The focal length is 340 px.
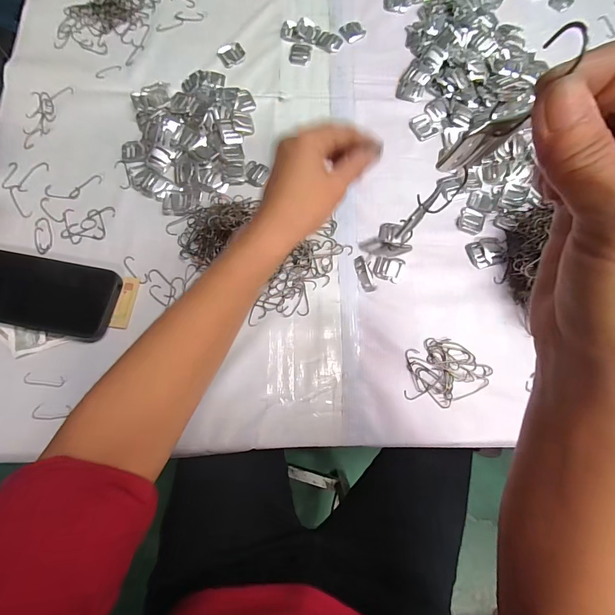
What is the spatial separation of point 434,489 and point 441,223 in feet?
1.108

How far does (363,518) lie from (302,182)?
0.382 metres

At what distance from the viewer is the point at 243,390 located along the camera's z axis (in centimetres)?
37.1

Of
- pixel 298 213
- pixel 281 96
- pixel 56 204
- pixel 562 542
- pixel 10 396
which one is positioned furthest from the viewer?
pixel 281 96

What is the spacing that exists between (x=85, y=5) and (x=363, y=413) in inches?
28.06

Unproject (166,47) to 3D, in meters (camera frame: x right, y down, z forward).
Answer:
(-0.208, -0.384, 0.501)

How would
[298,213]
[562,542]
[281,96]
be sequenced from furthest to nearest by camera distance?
[281,96] → [298,213] → [562,542]

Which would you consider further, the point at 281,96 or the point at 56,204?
the point at 281,96

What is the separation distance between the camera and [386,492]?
16.79 inches

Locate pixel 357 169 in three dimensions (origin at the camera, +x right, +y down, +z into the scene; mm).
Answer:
(40, -110, 271)

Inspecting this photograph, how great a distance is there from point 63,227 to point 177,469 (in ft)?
1.094

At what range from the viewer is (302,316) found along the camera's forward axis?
1.297ft

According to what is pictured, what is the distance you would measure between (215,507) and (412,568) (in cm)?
23.1

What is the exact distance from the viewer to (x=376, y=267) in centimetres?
41.3

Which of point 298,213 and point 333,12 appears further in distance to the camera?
point 333,12

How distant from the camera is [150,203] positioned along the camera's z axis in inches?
16.63

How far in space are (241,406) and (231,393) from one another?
17mm

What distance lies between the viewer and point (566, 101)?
0.355ft

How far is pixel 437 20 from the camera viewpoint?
1.686 feet

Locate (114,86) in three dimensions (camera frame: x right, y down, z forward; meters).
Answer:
(-0.269, -0.308, 0.472)

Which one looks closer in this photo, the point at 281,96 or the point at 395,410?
the point at 395,410

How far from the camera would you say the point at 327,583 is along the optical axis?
35.7 cm

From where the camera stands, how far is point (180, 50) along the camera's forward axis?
49.9 centimetres
